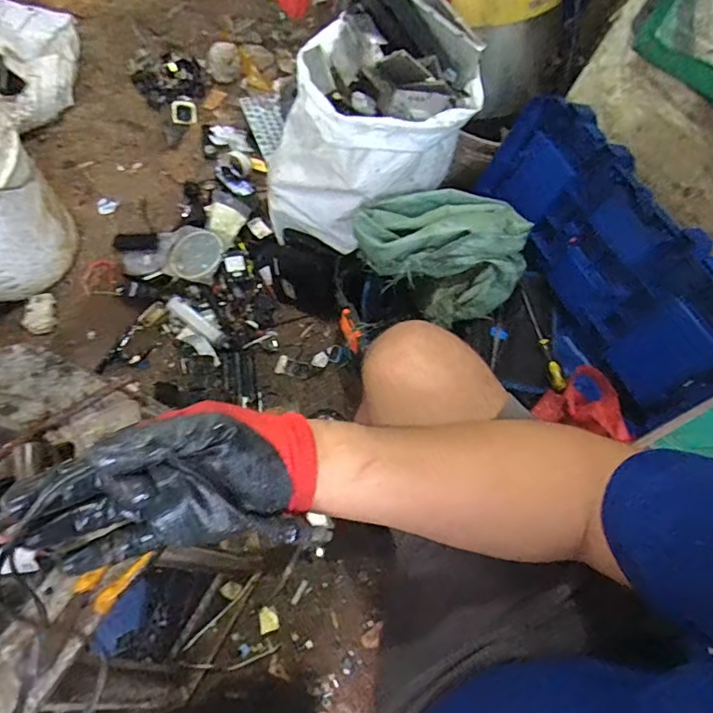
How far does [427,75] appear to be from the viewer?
2.280 ft

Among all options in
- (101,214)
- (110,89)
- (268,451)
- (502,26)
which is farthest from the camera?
(110,89)

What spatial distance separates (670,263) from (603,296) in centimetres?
11.5

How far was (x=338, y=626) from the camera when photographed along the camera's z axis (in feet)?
2.640

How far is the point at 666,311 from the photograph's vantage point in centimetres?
63.7

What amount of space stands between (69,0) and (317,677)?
1.800m

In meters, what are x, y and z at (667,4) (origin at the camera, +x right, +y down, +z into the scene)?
(0.376, -0.425, 0.588)

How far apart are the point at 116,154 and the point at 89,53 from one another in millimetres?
358

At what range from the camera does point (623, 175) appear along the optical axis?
0.624 meters

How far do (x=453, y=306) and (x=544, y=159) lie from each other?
26.3 cm

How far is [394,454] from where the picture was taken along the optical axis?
0.358 m

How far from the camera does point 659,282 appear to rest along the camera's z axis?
0.634m

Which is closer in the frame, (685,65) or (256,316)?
(685,65)

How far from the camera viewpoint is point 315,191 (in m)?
0.788

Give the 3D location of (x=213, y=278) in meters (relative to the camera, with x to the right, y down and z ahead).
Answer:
(-0.293, -0.161, 1.020)

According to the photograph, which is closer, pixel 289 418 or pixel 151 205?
pixel 289 418

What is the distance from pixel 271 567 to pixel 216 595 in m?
0.092

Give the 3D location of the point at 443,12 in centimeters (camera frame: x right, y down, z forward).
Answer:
(12.7, -50.3, 71.6)

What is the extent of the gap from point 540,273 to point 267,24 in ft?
3.864

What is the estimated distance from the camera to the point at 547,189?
2.462 feet

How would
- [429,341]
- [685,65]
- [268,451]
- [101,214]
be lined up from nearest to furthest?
[268,451], [429,341], [685,65], [101,214]

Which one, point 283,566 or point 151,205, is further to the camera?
point 151,205

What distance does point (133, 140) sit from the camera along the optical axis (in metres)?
1.224
